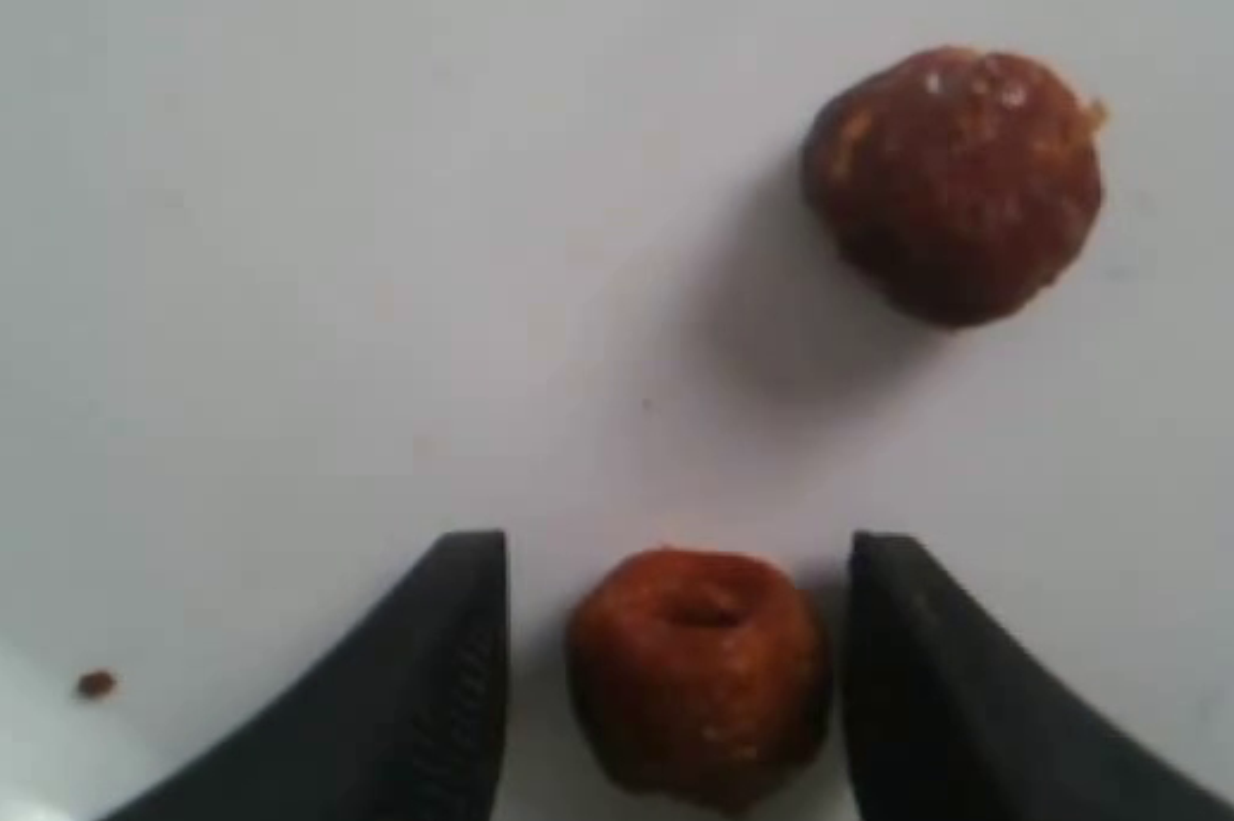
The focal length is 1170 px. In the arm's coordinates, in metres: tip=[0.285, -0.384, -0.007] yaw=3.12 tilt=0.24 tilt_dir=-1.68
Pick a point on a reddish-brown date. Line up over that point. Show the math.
Reddish-brown date: at (702, 678)
Spot straight below the gripper: (691, 618)
Offset right in the picture ≈ 0.000 m
Offset up in the picture ≈ -0.001 m
Picture right, in the arm's axes = (cos(yaw), sin(yaw)) = (cos(3.12), sin(3.12)) = (-1.000, 0.022)
Picture up, in the arm's axes = (-sin(yaw), cos(yaw)) = (-0.022, -1.000)
Move = offset right · picture right + offset up · picture up = 0.000 · (-1.000, 0.022) + (-0.001) · (-0.022, -1.000) = (0.000, 0.001) m
Goal = tip + move = (0.285, -0.384) + (0.000, 0.001) = (0.285, -0.383) m
Length of the move = √(0.000² + 0.001²) = 0.001 m
Lined up before moving (within 0.02 m)? 0.001 < 0.02, so yes
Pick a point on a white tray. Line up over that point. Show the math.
White tray: at (278, 146)
Spot straight below the gripper: (691, 618)
Offset right in the picture ≈ -0.044 m
Offset up in the picture ≈ 0.048 m
Picture right, in the arm's axes = (cos(yaw), sin(yaw)) = (cos(3.12), sin(3.12)) = (-1.000, 0.022)
Picture up, in the arm's axes = (-sin(yaw), cos(yaw)) = (-0.022, -1.000)
Move = offset right · picture right + offset up · picture up = -0.044 · (-1.000, 0.022) + 0.048 · (-0.022, -1.000) = (0.043, -0.049) m
Goal = tip + move = (0.285, -0.384) + (0.043, -0.049) = (0.328, -0.433) m
Length of the move = √(0.043² + (-0.049)²) = 0.065 m
Lined up before moving (within 0.02 m)? 0.065 ≥ 0.02, so no
